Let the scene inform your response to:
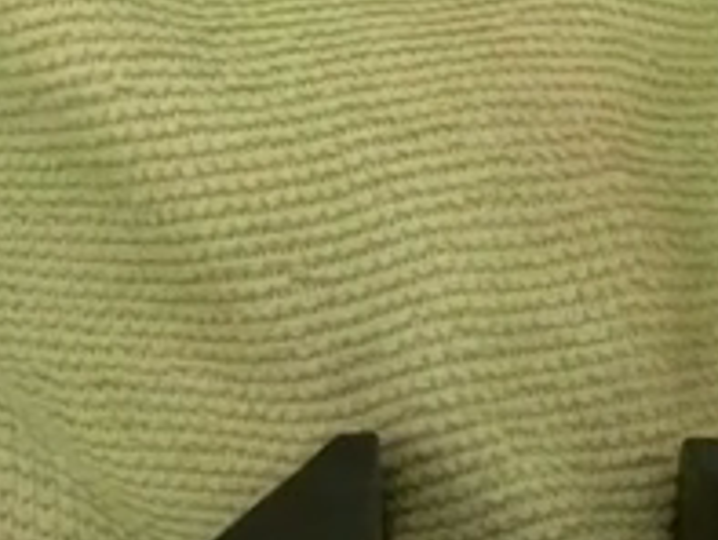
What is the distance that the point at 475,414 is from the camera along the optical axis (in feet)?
0.341

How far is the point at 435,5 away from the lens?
122mm

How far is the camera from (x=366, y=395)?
105 mm

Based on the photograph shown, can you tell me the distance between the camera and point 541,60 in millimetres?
119

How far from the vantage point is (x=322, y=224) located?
109 millimetres

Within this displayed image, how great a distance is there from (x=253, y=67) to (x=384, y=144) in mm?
15

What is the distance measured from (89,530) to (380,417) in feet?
0.088

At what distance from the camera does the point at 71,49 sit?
11.5cm

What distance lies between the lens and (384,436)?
105 millimetres

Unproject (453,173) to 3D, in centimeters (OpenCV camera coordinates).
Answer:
(0.9, -0.9, 11.2)

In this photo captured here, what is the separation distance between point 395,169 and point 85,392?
3.5 centimetres

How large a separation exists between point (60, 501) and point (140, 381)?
13 mm

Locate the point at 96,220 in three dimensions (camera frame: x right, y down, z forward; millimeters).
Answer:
(-25, -5, 113)

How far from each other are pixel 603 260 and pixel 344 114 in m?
0.028

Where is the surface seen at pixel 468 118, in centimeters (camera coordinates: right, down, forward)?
(1.1, -1.5, 11.5)

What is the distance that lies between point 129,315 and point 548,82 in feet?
0.154

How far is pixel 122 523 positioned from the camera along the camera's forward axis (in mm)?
103

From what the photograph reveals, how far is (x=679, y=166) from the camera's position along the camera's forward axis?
11.7cm
